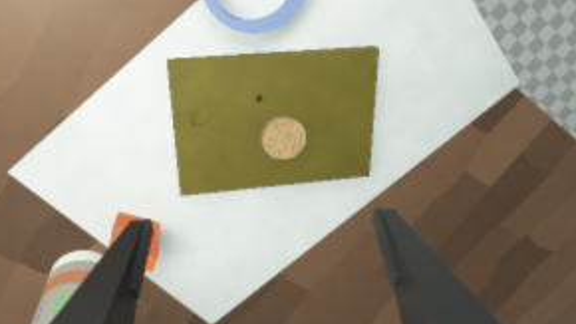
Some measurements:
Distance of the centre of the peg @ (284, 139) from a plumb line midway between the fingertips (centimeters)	11.0
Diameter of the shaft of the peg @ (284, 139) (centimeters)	4.3
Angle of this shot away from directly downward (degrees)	30
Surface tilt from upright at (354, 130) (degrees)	90
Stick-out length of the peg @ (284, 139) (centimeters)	0.8
